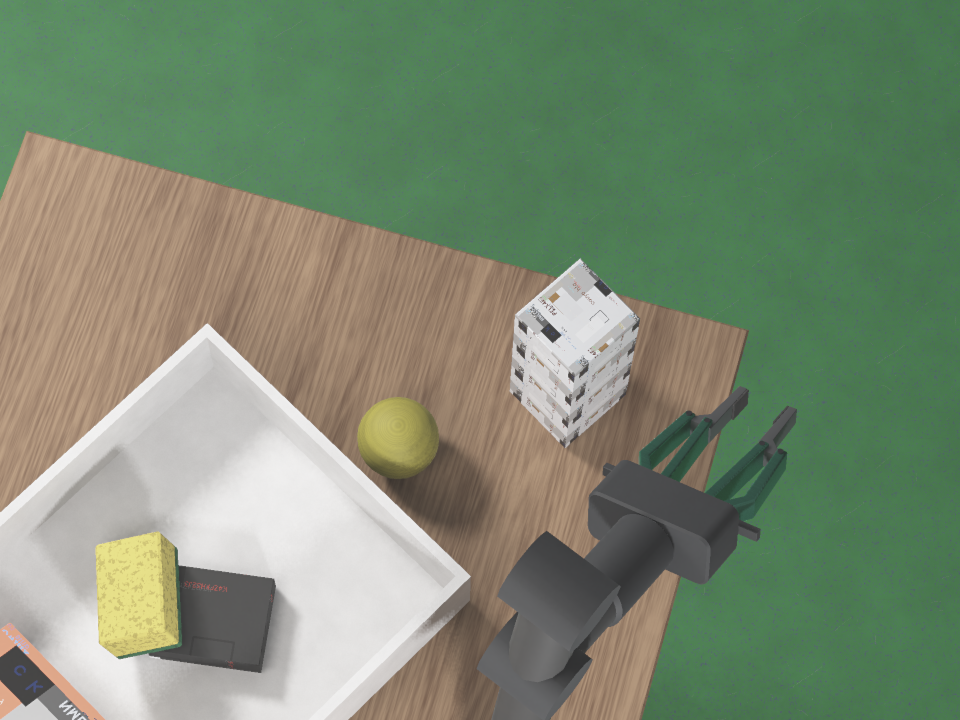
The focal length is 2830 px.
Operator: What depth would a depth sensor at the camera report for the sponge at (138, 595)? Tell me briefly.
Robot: It's 2.22 m away.
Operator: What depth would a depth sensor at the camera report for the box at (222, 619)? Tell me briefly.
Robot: It's 2.26 m away.
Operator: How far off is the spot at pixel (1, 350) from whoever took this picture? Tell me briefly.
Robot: The depth is 2.36 m.
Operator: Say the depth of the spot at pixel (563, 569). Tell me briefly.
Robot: Somewhere near 1.73 m.
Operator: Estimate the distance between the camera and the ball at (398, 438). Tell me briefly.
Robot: That's 2.27 m.
